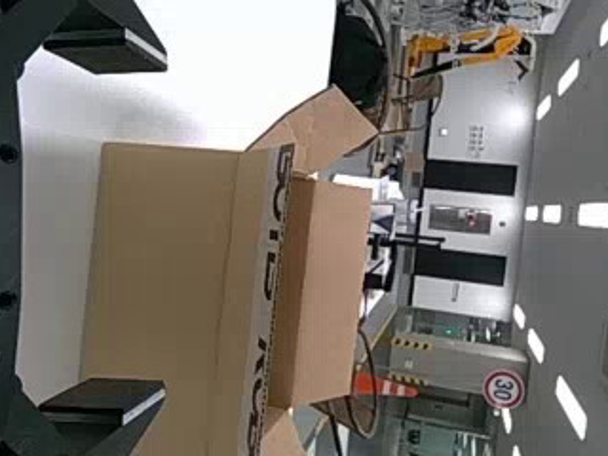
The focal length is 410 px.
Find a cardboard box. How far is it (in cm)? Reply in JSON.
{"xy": [196, 206], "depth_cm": 30.3}
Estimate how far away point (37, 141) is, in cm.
25.3
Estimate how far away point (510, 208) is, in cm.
909.0
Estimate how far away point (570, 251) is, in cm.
587.0
